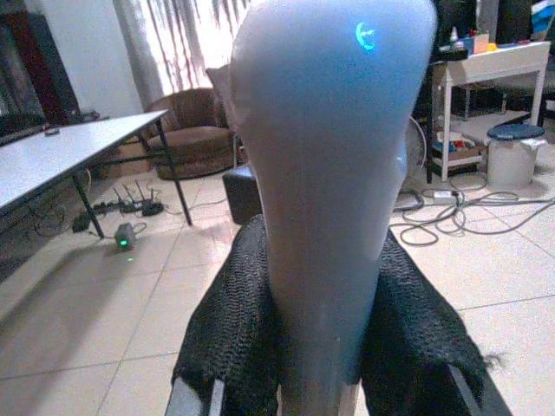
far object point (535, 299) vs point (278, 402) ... point (535, 299)
